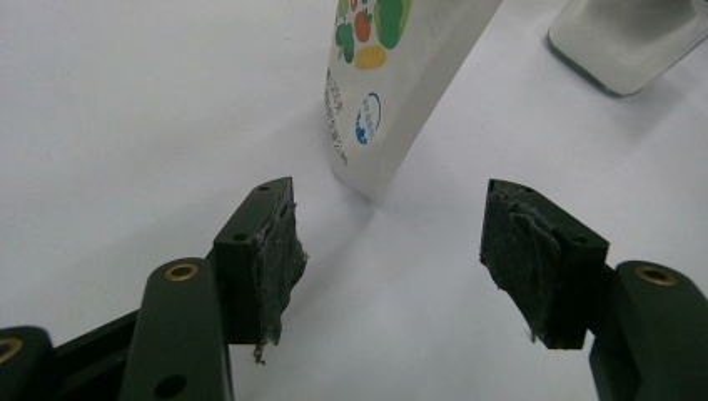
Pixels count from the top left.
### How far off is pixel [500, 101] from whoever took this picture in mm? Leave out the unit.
210

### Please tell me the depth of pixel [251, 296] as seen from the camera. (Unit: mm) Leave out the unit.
72

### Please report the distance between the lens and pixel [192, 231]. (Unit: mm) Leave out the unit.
135

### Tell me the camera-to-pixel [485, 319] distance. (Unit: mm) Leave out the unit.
143

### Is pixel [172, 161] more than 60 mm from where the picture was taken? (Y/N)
Y

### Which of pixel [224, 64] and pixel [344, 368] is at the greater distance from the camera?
pixel [224, 64]

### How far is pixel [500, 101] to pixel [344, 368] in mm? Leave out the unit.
168

